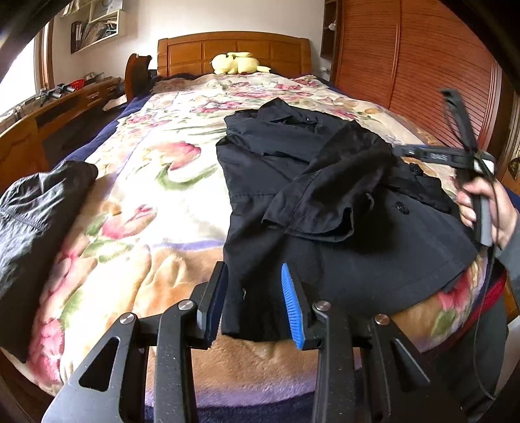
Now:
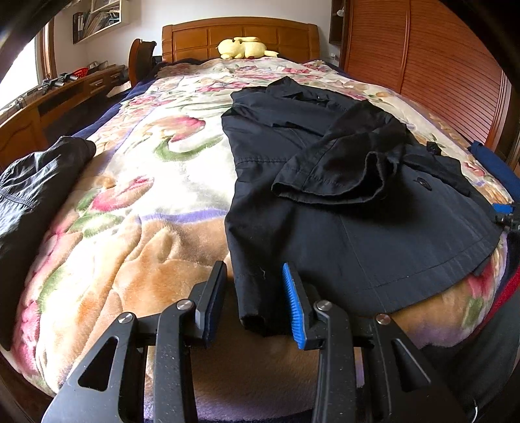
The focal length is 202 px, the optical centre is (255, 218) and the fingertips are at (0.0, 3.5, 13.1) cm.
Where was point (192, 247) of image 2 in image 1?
[195, 271]
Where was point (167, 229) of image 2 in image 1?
[174, 256]
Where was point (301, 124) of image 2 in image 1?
[290, 153]
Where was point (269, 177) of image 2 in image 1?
[259, 210]
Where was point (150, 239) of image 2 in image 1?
[160, 266]
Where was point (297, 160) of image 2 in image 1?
[283, 195]
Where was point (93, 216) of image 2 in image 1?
[105, 243]
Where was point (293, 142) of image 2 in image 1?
[282, 173]
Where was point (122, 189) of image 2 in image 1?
[128, 217]
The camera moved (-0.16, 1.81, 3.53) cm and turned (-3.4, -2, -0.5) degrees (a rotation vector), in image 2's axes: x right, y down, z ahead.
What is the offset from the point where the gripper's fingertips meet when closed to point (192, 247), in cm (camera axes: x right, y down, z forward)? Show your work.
Same point in image 1: (195, 271)
Lens distortion: too large to triangulate
Estimated depth ~ 13.8 cm
Right of the camera ~ -4.5 cm
Down from the camera ~ 2.0 cm
Offset = (right, down, depth) - fingertips = (-4.5, 2.0, 13.8) - (0.0, 3.5, 13.1) = (-4.5, -1.5, 0.7) cm
Would the fingertips close on that exact spot? maybe
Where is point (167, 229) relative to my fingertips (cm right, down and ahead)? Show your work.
Same point in image 1: (174, 256)
Lens distortion: small
Without the rotation = (174, 256) rotated by (3.4, 2, 0.5) degrees = (183, 243)
Parallax in x = 183 - 167 = 16 px
Pixels from centre = 183 - 255 = -72 px
Depth = (focal length * move right - pixels from centre * move ahead) / parallax = (202 * (-0.16) - (-72) * 3.53) / 16 = (-32.32 - (-254.16)) / 16 = 221.84 / 16 = 13.9 cm
Right of the camera ~ -6.5 cm
Down from the camera ~ 0.8 cm
Offset = (right, down, depth) - fingertips = (-6.5, 0.8, 13.9) - (0.0, 3.5, 13.1) = (-6.5, -2.7, 0.8) cm
Would the fingertips close on that exact spot? no
